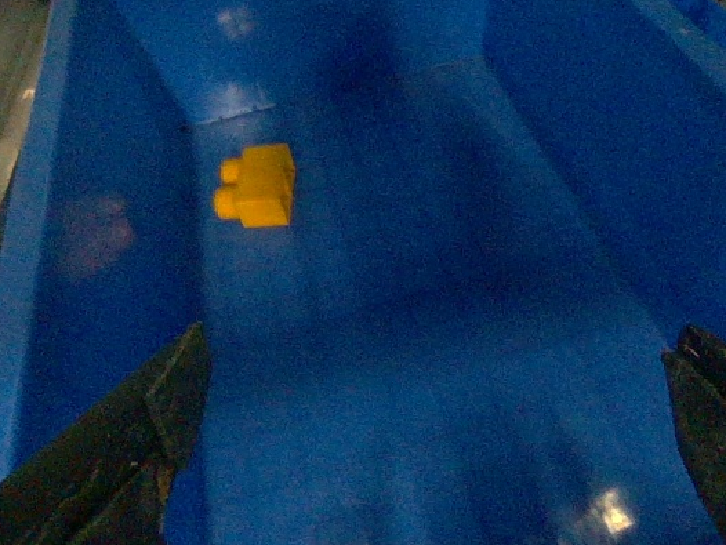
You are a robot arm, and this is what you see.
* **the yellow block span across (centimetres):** 5.9
